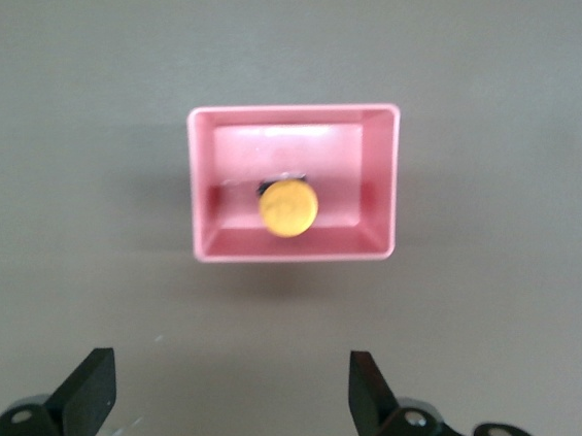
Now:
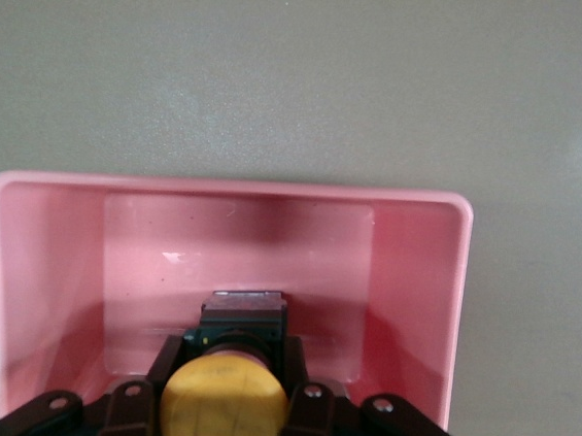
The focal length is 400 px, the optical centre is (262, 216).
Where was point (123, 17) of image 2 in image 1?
[219, 28]
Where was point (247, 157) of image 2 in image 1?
[290, 101]
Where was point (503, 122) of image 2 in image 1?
[432, 71]
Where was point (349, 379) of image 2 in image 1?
[353, 223]
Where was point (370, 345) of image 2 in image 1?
[362, 201]
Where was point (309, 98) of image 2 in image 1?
[322, 66]
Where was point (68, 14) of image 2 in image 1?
[190, 30]
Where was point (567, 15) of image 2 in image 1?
[464, 8]
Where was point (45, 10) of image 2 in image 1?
[178, 28]
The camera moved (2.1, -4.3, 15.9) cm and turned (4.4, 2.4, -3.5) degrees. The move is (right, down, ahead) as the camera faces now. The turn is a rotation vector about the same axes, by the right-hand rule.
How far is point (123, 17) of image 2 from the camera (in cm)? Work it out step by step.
In image 1: (219, 28)
Lens distortion: small
Corrected for the turn = (219, 28) rotated by (-4.4, -2.4, 3.5) degrees = (214, 61)
Disparity in x = 214 - 123 = 91 px
Pixels from centre = 214 - 262 = -48 px
Depth = (focal length * move right - pixels from centre * move ahead) / disparity = (400 * 2.1 - (-48) * 15.9) / 91 = (840 - (-763.2)) / 91 = 1603.2 / 91 = 17.6 cm
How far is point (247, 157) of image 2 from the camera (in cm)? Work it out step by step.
In image 1: (290, 101)
Lens distortion: small
Corrected for the turn = (290, 101) rotated by (-4.4, -2.4, 3.5) degrees = (279, 135)
Disparity in x = 279 - 247 = 32 px
Pixels from centre = 279 - 262 = 17 px
Depth = (focal length * move right - pixels from centre * move ahead) / disparity = (400 * 2.1 - 17 * 15.9) / 32 = (840 - 270.3) / 32 = 569.7 / 32 = 17.8 cm
